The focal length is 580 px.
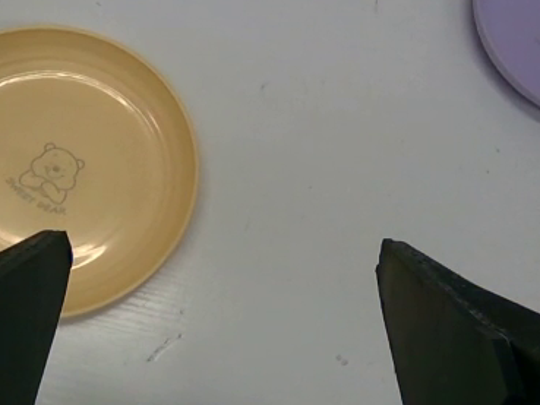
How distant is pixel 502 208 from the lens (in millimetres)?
471

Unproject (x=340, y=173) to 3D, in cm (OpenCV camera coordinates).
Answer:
(5.3, -2.2, 44.1)

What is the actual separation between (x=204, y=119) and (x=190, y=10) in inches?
3.57

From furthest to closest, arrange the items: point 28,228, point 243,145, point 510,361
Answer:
point 243,145 > point 28,228 > point 510,361

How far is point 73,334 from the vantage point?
0.366 meters

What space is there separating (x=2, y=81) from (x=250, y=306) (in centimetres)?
23.0

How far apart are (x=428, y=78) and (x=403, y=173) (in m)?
0.090

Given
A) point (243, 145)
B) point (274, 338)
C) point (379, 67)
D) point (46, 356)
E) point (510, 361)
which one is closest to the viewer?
point (510, 361)

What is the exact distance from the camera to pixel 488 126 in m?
0.488

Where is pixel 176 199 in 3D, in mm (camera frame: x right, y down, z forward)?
(-64, -2, 391)

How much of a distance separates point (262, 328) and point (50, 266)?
0.277 metres

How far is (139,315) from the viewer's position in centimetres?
37.9

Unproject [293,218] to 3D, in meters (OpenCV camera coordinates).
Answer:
(0.017, 0.012, 0.423)

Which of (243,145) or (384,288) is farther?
(243,145)

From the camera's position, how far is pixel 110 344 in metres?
0.370

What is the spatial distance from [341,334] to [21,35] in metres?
0.303

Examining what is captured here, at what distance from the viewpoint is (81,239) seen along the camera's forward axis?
0.376m

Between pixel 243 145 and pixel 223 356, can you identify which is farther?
pixel 243 145

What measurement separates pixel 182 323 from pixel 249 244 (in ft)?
0.236

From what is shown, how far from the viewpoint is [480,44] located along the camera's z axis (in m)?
0.508

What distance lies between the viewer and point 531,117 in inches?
19.78

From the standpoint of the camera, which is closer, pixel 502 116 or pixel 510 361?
pixel 510 361

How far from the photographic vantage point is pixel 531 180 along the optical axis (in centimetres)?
48.6
